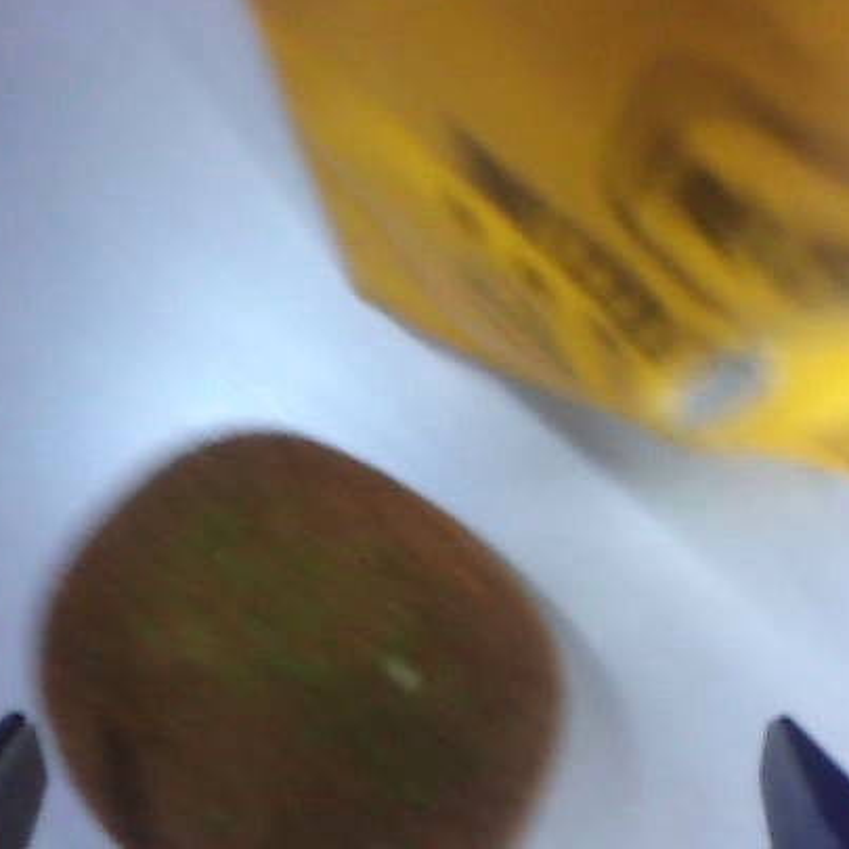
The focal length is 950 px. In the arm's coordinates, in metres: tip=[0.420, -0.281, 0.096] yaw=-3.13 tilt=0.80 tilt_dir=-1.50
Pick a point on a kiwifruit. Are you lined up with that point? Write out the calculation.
Kiwifruit: pixel (300, 650)
Going straight down, the gripper lands at: (424, 712)
Gap right in the image ≈ -0.015 m
Gap up in the image ≈ 0.007 m
Image right, in the arm's axes = (cos(yaw), sin(yaw)) = (cos(-3.13), sin(-3.13)) = (-1.000, -0.012)
Image up, in the arm's axes = (-sin(yaw), cos(yaw)) = (0.012, -1.000)
Move = gap right · image right + gap up · image up = -0.015 · (-1.000, -0.012) + 0.007 · (0.012, -1.000) = (0.015, -0.007) m
New position = tip + move = (0.420, -0.281) + (0.015, -0.007) = (0.435, -0.288) m
Distance to move = √(0.015² + (-0.007)²) = 0.017 m
Lined up (within 0.02 m)? 0.017 < 0.02, so yes
